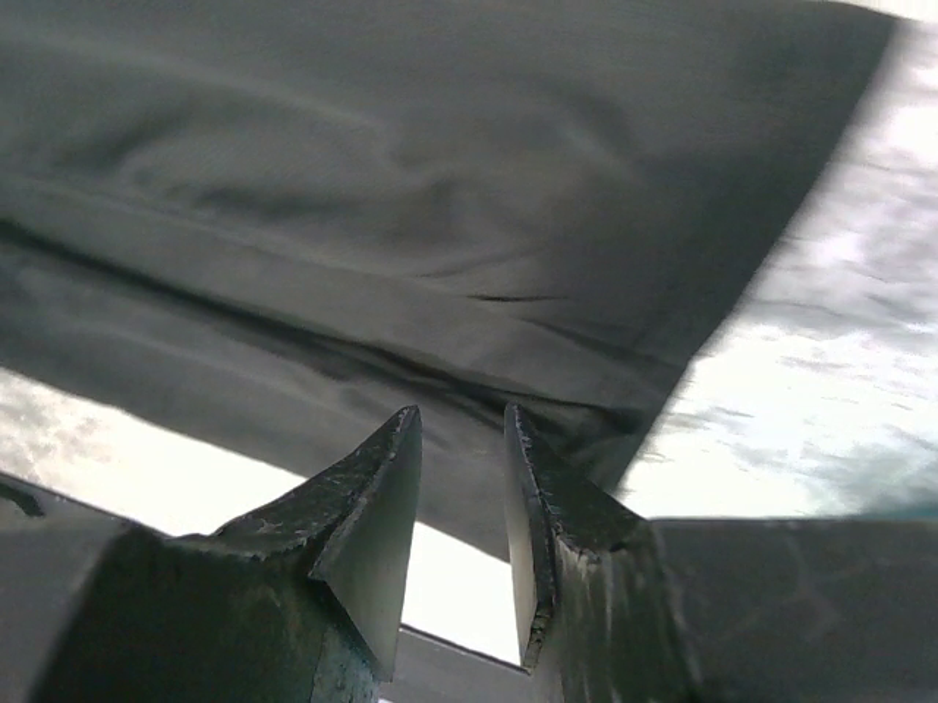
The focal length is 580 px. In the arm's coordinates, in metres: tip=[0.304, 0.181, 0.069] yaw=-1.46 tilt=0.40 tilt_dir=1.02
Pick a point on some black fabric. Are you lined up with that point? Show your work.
Black fabric: pixel (349, 211)
Where the gripper would land: (519, 310)
Offset right in the picture ≈ -0.058 m
Offset up in the picture ≈ 0.028 m
Picture right, in the arm's axes = (cos(yaw), sin(yaw)) = (cos(-1.46), sin(-1.46)) = (0.111, -0.994)
Picture up, in the arm's axes = (-sin(yaw), cos(yaw)) = (0.994, 0.111)
Move = offset right * picture right + offset up * picture up = -0.058 * (0.111, -0.994) + 0.028 * (0.994, 0.111) = (0.021, 0.061) m
Target = tip + move = (0.304, 0.181) + (0.021, 0.061) = (0.325, 0.242) m
Distance to move = sqrt(0.021^2 + 0.061^2) = 0.065 m
Lined up (within 0.02 m)? 0.065 >= 0.02, so no
